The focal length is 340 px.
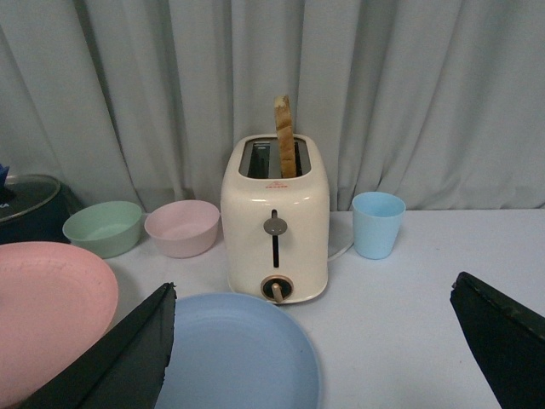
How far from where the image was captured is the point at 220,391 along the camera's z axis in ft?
1.099

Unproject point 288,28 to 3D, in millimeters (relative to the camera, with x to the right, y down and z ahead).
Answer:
(20, -241, 451)

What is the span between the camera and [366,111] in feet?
1.682

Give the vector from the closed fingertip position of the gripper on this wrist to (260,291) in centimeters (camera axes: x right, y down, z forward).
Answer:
(-2.3, 7.9, 31.2)

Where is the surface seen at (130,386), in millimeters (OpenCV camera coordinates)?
(-33, 41, 77)

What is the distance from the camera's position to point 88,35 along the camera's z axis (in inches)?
18.52

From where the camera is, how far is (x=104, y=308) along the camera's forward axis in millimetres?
415

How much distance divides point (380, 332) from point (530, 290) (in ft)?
0.757

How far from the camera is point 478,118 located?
1.697 feet

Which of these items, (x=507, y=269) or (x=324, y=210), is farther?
(x=507, y=269)

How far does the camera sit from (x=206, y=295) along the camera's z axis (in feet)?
1.375

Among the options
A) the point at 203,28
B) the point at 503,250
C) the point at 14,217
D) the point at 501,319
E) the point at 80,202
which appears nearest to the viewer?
the point at 501,319

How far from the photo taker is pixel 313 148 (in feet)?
1.564

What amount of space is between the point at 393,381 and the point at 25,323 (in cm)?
43.2

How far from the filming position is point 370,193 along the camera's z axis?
51.6cm

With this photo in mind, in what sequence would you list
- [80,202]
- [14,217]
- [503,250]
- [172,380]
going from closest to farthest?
[172,380], [14,217], [503,250], [80,202]

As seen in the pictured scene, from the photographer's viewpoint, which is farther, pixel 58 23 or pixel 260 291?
pixel 58 23

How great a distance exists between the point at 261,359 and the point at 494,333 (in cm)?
32.0

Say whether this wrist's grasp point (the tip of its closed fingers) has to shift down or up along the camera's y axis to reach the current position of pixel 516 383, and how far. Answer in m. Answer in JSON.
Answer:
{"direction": "down", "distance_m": 0.017}

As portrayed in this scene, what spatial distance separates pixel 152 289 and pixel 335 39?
16.29 inches

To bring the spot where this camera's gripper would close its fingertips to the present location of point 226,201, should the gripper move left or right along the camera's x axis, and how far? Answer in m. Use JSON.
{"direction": "left", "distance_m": 0.060}

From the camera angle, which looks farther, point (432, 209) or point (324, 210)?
point (432, 209)

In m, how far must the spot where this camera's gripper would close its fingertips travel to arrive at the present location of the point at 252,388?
0.284

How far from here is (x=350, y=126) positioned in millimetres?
524

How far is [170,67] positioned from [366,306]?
1.387 feet

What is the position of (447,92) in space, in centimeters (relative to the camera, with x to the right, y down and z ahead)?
(25.4, -16.9, 49.0)

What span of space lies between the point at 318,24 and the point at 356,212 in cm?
25.4
